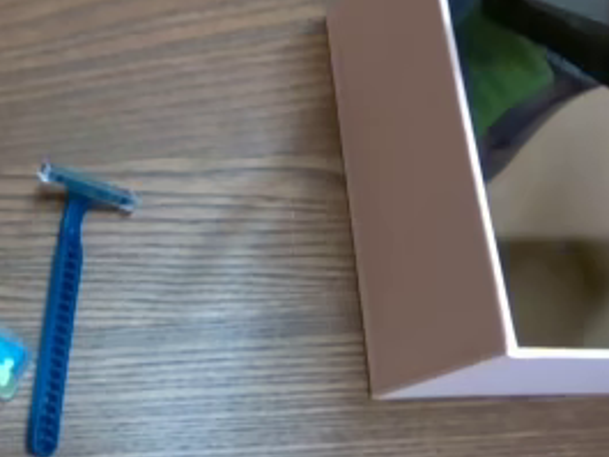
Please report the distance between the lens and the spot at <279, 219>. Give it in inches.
Roughly 13.0 inches.
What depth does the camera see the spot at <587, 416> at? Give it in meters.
Approximately 0.339 meters.
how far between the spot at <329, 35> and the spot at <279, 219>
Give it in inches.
Around 3.9 inches, point to point.
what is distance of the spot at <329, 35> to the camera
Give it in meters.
About 0.369 meters from the camera.
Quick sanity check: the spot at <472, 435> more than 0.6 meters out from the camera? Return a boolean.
false
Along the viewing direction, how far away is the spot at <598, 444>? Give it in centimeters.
Looks like 33.6 centimeters.
